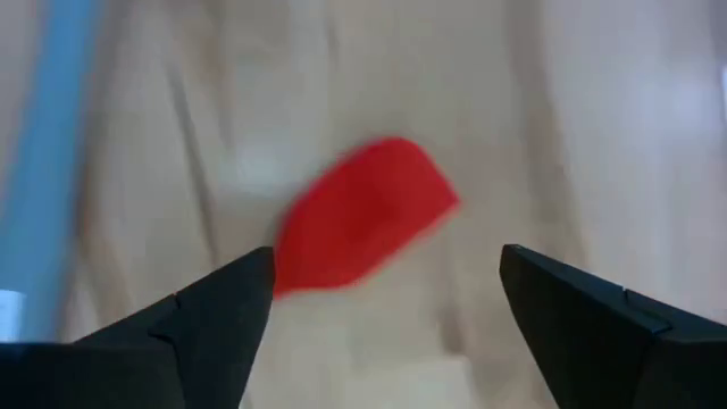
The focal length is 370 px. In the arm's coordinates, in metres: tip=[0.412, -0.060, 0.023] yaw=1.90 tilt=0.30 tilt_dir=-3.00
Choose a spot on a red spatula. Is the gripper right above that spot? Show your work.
Red spatula: pixel (379, 198)
Going straight down, the gripper lands at: (386, 248)
Error right in the image: about -0.002 m
Error up in the image: about 0.018 m
Image right, in the arm's axes = (cos(yaw), sin(yaw)) = (cos(1.90), sin(1.90)) = (-0.323, 0.946)
Image up, in the arm's axes = (-sin(yaw), cos(yaw)) = (-0.946, -0.323)
Move = error right * image right + error up * image up = -0.002 * (-0.323, 0.946) + 0.018 * (-0.946, -0.323) = (-0.016, -0.008) m
Goal = tip + move = (0.412, -0.060) + (-0.016, -0.008) = (0.396, -0.068) m
Length of the move = sqrt((-0.016)^2 + (-0.008)^2) = 0.018 m
Lined up (within 0.02 m)? 0.018 < 0.02, so yes
